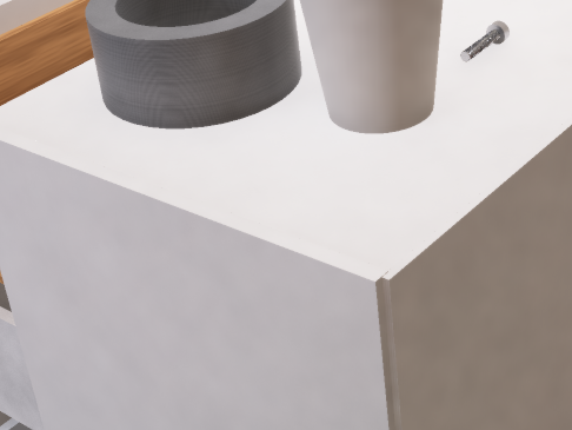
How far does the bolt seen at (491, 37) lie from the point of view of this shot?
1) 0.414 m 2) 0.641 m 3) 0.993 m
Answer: 2)
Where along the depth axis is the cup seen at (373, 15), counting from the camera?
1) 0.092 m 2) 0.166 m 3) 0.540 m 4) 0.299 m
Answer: 3)
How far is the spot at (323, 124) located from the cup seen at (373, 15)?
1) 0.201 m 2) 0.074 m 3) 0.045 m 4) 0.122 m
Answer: 2)
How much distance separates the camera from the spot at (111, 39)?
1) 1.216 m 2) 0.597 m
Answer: 2)
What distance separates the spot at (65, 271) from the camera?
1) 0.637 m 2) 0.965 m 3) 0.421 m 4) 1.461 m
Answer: 1)
